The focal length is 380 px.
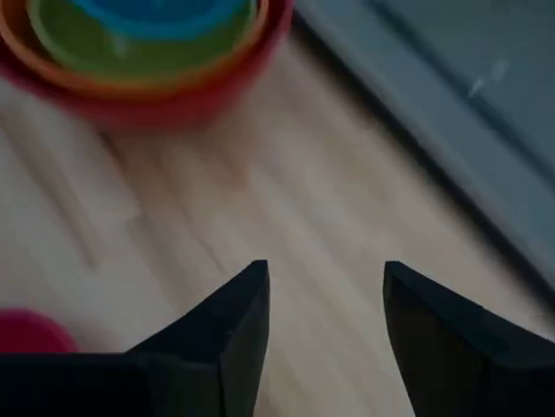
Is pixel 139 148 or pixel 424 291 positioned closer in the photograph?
pixel 424 291

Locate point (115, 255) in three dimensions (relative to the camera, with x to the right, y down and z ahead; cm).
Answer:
(-13.9, 4.0, 32.6)

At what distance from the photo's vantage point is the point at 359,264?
0.344 m

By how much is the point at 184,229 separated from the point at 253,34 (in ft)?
0.582

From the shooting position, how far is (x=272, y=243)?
344 mm

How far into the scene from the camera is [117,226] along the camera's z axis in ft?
1.103

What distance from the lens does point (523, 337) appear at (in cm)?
6.2

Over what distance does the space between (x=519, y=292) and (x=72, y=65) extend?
433 millimetres

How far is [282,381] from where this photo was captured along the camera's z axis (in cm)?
30.1

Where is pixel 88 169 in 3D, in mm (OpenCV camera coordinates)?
(-175, -36, 354)

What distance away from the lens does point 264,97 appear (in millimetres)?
405

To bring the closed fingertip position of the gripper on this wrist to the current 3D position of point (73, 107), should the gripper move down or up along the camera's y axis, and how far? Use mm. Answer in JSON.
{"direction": "up", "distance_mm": 92}

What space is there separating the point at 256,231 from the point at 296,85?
17.6cm

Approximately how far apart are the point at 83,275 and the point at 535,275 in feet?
1.344

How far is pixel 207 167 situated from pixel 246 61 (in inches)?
4.28

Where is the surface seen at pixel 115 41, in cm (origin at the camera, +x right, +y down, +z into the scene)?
(-13.1, -13.5, 30.6)

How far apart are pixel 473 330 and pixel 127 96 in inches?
11.00

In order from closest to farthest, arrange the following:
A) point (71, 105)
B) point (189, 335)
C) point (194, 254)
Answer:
point (189, 335), point (71, 105), point (194, 254)

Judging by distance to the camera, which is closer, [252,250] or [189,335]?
[189,335]

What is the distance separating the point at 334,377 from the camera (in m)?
0.306

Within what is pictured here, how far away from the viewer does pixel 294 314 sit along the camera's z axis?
0.322 metres

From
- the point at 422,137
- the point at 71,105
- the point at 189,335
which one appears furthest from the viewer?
the point at 422,137

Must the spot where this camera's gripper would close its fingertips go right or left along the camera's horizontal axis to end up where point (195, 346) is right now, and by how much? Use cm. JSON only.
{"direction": "left", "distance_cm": 2.7}

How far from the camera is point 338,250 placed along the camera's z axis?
13.68 inches

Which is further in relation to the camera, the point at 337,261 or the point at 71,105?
the point at 337,261

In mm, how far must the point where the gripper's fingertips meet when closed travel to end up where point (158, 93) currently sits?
227

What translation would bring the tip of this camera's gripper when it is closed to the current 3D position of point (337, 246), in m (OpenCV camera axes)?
(0.041, 0.016, 0.240)
